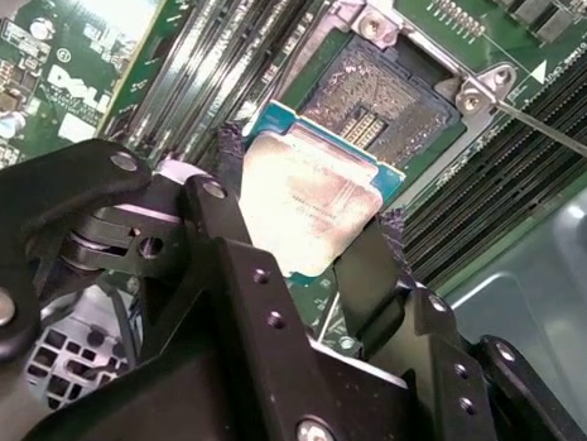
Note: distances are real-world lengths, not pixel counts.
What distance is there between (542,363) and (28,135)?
22.5 cm

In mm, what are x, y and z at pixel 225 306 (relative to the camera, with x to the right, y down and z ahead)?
(-11, 13, 78)

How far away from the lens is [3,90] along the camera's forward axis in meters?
0.193

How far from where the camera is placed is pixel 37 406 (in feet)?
0.199

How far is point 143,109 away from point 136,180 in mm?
103

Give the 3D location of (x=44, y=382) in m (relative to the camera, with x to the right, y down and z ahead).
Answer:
(-0.137, 0.089, 0.265)

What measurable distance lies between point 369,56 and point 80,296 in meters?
0.207

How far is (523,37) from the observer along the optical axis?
179mm

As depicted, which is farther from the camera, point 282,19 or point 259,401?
point 282,19

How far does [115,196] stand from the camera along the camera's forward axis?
0.095 metres

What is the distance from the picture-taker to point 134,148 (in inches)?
7.98

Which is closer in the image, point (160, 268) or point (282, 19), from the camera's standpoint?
point (160, 268)

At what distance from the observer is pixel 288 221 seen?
15.0 centimetres

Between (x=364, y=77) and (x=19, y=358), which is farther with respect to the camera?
(x=364, y=77)

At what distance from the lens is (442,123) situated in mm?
195

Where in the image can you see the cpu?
(307,191)

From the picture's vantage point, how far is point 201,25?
6.94 inches

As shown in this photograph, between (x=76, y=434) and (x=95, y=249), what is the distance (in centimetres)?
5.1
